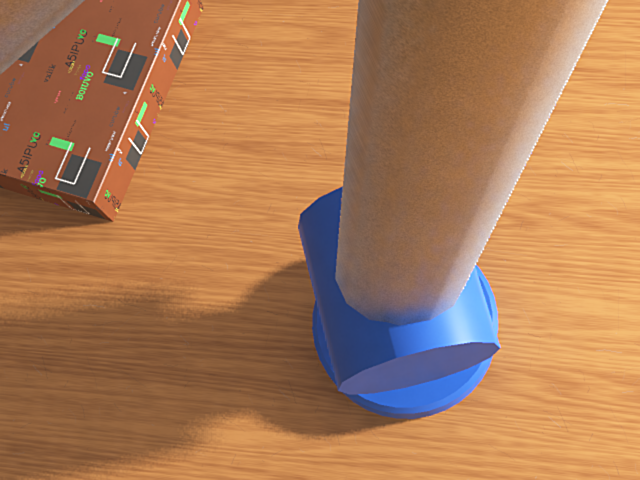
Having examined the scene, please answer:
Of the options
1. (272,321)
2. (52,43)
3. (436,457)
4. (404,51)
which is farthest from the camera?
(52,43)

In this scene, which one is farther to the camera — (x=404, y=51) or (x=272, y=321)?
(x=272, y=321)

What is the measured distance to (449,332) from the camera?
1.913 ft

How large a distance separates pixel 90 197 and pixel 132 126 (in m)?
0.072

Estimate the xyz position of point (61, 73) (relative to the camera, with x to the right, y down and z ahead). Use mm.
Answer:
(-219, -141, 828)

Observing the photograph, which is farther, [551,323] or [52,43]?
[52,43]

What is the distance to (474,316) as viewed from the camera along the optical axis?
599 millimetres

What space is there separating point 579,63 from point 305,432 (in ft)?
1.248

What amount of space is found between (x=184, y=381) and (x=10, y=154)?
23.8 cm

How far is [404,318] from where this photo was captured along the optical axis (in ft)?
1.867

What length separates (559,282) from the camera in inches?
30.06

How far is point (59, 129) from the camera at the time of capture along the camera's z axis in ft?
2.661

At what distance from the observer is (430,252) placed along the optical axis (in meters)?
0.462

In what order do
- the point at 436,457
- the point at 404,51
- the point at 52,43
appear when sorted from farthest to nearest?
the point at 52,43 → the point at 436,457 → the point at 404,51

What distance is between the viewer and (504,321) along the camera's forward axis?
0.760 m

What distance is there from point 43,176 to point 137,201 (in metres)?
0.081

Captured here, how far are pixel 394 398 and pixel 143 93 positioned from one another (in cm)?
32.9

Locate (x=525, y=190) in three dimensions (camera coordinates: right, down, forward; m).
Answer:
(0.166, -0.040, 0.791)

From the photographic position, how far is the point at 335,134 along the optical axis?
82.9 cm

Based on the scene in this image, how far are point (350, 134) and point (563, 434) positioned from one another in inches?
15.82

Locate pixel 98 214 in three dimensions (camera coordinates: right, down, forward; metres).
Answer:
(-0.187, -0.021, 0.823)

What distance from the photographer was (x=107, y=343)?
2.619ft
